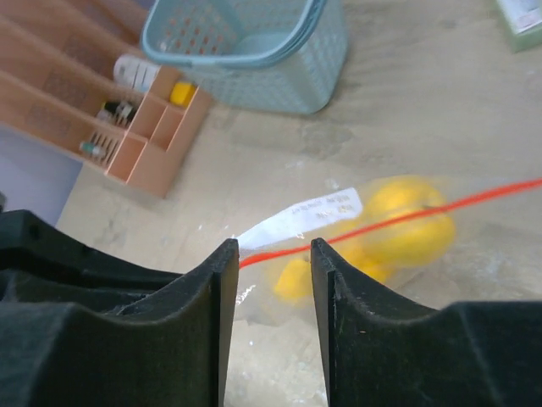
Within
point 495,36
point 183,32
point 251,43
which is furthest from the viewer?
point 251,43

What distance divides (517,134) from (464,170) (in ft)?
0.240

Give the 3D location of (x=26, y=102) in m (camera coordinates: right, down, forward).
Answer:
(-0.498, -0.211, 0.654)

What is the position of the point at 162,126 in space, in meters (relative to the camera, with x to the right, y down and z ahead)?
(-0.211, -0.149, 0.610)

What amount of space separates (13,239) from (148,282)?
0.253 feet

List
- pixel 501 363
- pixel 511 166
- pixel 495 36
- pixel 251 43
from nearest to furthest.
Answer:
pixel 501 363 → pixel 511 166 → pixel 495 36 → pixel 251 43

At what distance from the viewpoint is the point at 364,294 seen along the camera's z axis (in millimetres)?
83

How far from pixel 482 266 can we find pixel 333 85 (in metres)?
0.327

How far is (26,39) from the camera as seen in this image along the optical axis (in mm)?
586

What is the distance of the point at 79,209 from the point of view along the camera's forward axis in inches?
29.52

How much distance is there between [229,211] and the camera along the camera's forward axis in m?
0.564

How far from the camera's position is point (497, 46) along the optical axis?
0.442 metres

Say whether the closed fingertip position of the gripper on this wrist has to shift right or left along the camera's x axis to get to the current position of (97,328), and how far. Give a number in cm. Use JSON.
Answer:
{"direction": "left", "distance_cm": 2.0}

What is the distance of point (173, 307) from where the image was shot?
0.241ft

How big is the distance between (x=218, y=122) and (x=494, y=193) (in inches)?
18.23

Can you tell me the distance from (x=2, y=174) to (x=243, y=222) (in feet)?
1.790

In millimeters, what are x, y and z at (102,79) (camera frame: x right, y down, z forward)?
(-347, -257, 657)

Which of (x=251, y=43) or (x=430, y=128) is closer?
(x=430, y=128)

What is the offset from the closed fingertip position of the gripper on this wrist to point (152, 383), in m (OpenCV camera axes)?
(-0.020, 0.014, -0.094)

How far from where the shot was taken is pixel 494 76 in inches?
17.08

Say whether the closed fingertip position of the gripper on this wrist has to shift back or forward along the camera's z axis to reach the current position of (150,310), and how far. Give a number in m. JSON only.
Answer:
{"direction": "back", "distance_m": 0.080}

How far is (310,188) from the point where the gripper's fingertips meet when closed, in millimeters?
366

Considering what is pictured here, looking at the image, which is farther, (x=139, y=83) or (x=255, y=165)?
(x=139, y=83)

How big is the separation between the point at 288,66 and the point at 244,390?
0.443 meters

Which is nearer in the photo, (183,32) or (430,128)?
(430,128)

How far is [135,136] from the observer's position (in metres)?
0.587

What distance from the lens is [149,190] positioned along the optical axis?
1.984 ft
